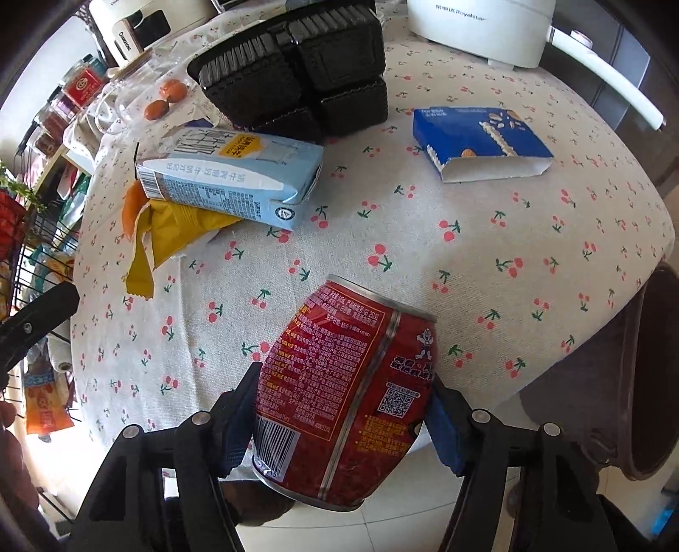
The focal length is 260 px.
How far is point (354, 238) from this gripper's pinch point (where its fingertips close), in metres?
0.077

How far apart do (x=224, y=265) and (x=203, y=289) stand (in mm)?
22

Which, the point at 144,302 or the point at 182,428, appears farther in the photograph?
the point at 144,302

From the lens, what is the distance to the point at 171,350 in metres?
0.153

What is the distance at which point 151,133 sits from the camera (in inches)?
9.96

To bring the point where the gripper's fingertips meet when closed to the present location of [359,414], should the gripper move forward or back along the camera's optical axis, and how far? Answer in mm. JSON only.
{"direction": "back", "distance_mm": 46}

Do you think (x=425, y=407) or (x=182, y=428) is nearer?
(x=182, y=428)

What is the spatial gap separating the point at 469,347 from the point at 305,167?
129 millimetres

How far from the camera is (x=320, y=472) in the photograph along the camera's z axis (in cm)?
7.8

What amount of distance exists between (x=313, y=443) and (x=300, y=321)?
0.145 feet

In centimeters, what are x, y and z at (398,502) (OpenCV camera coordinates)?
(10.4, 37.0, 36.1)

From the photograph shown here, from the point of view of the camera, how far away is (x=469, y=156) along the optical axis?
0.395 ft

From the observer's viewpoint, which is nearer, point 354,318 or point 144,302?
point 354,318

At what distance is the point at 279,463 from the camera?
0.079m

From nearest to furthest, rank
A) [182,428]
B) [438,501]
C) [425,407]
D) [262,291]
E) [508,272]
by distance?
[182,428]
[425,407]
[508,272]
[262,291]
[438,501]

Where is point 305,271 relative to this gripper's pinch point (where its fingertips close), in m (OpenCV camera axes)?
(-0.022, -0.052, 0.024)

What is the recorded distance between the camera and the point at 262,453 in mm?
81

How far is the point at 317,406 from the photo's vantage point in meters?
0.084

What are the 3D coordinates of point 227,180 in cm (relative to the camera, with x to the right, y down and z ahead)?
(-6.0, -6.3, 11.9)

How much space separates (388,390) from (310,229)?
0.111 meters

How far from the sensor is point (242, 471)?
0.413ft

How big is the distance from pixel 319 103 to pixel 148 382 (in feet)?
0.750

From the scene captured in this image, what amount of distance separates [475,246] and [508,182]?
64 mm

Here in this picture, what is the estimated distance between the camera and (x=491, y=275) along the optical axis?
12.4 cm

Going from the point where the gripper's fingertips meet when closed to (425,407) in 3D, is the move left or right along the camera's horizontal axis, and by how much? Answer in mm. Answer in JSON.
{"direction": "right", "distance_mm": 30}

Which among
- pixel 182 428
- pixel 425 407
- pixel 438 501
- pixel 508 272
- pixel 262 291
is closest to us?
pixel 182 428

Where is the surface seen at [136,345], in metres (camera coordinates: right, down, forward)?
(-0.165, 0.037, 0.160)
